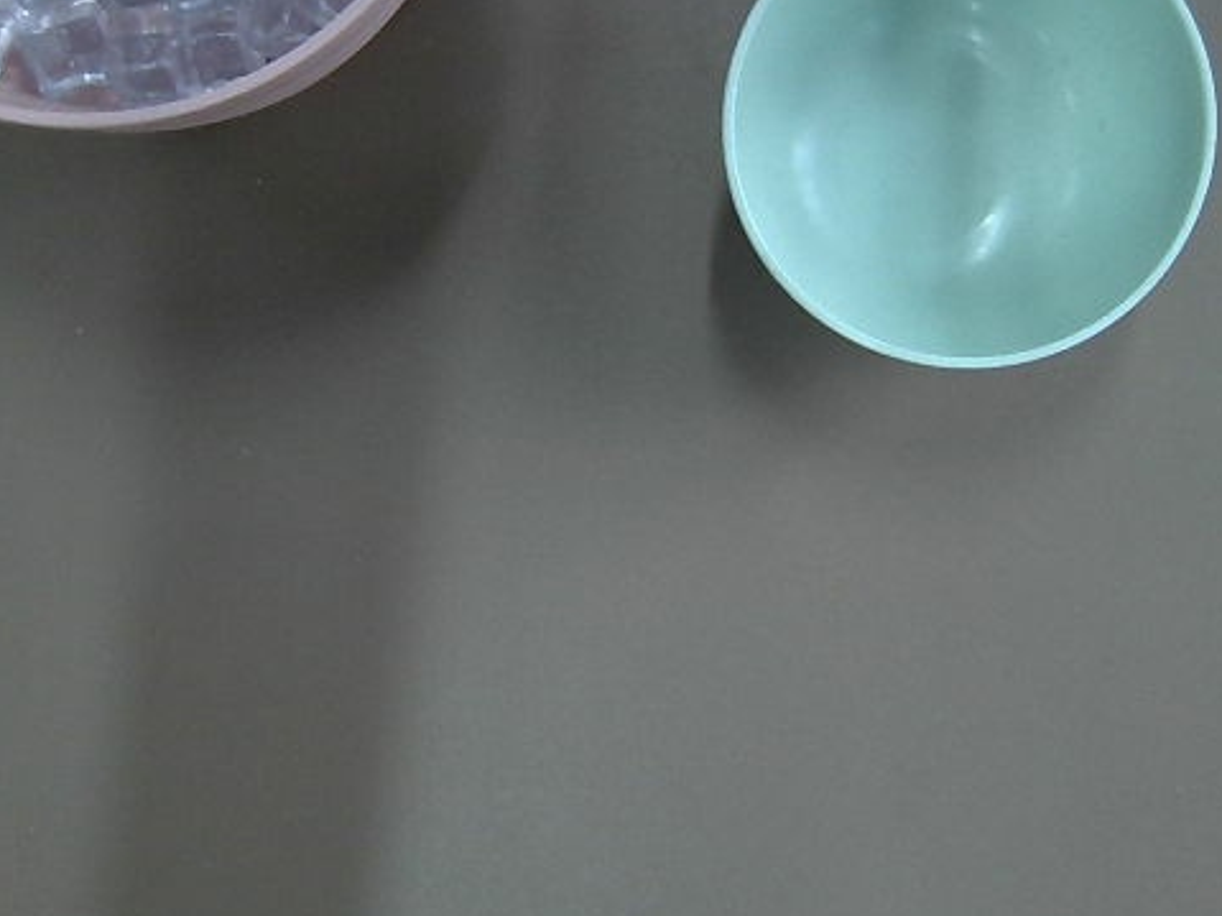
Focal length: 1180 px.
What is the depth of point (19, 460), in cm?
38.7
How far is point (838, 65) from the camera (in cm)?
37.3
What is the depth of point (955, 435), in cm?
38.5
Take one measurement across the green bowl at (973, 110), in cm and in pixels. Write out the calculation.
Real size ~ 13.6 cm
Edge pixels: (725, 123), (1215, 123)
Apparent size = 1215 - 725 = 490 px
